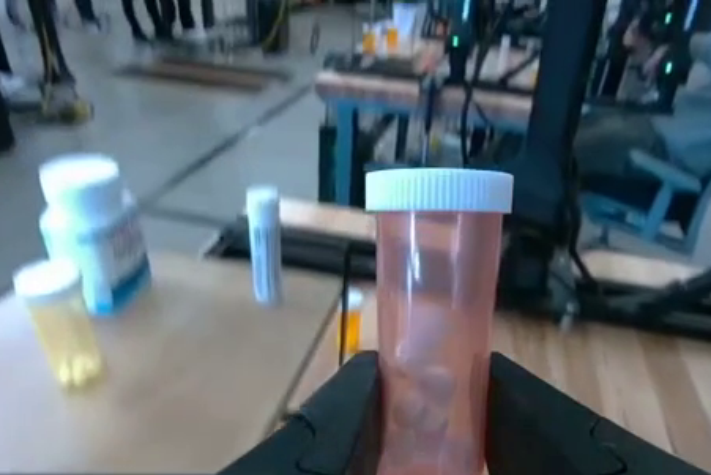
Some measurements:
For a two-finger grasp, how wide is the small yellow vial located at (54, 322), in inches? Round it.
approx. 1 inch
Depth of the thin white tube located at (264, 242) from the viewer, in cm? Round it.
approx. 31 centimeters
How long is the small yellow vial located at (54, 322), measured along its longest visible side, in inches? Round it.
approx. 3 inches
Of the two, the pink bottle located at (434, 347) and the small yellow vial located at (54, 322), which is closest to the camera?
the pink bottle
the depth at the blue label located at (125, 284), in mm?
approx. 315 millimeters
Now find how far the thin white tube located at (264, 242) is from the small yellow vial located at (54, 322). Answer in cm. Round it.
approx. 12 centimeters
